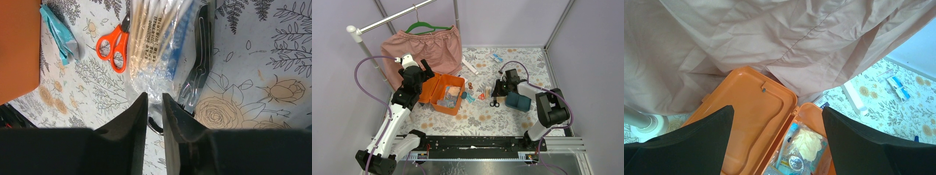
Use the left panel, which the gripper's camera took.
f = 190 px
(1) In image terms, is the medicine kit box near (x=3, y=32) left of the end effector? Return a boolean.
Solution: True
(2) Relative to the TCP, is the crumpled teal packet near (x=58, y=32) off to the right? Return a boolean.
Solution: False
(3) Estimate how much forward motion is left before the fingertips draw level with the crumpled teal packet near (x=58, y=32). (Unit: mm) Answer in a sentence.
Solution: For the fingertips to be even with the crumpled teal packet near (x=58, y=32), the arm must advance 93 mm.
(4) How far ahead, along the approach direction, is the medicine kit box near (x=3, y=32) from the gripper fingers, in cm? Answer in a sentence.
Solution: The along-axis distance from the fingertips to the medicine kit box near (x=3, y=32) works out to 9.0 cm.
